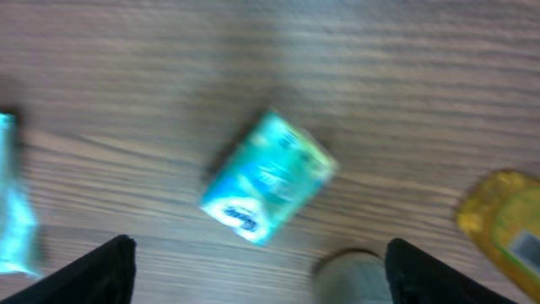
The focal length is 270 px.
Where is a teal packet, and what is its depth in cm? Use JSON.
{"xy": [280, 167], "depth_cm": 15.2}
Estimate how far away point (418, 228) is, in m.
0.208
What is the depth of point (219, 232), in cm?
20.3
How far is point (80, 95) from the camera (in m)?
0.165
